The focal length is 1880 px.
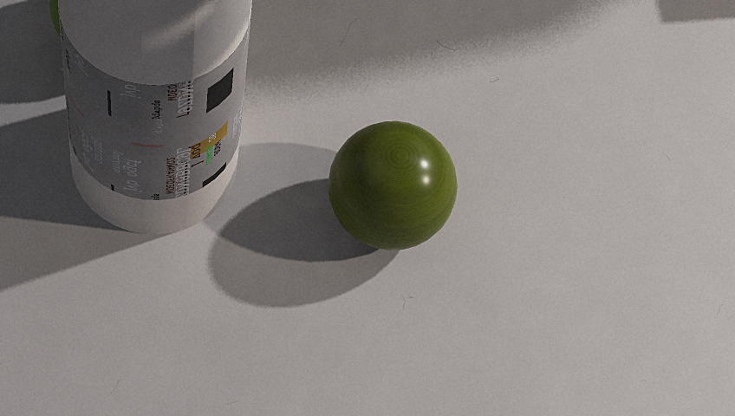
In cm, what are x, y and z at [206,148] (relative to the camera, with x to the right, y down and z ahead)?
(-7.8, -2.9, 91.4)

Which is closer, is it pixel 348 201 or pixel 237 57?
pixel 237 57

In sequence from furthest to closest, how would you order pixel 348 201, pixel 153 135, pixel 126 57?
pixel 348 201 → pixel 153 135 → pixel 126 57

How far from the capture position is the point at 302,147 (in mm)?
1011

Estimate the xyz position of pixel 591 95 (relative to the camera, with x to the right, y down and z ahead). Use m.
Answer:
(0.125, -0.062, 1.045)

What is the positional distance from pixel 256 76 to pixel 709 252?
0.26 meters

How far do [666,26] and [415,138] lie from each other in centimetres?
20.2

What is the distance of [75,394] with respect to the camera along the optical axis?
0.94 meters

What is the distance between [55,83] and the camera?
101.3cm

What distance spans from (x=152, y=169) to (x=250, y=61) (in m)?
0.14

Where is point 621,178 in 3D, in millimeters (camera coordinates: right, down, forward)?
(139, -16, 1023)

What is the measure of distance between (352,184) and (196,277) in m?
0.10

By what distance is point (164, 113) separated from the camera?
2.838 feet

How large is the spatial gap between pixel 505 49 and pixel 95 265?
10.29 inches

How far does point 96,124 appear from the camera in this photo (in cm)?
89.1

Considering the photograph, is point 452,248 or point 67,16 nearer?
point 67,16

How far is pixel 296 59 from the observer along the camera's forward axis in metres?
1.04

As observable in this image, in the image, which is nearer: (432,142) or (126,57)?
(126,57)

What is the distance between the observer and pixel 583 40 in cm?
106.1

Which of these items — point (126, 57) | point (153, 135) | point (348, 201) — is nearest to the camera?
point (126, 57)

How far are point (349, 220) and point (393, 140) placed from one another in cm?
4.6

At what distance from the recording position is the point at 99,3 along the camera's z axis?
2.597ft

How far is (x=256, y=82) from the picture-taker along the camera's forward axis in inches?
40.41
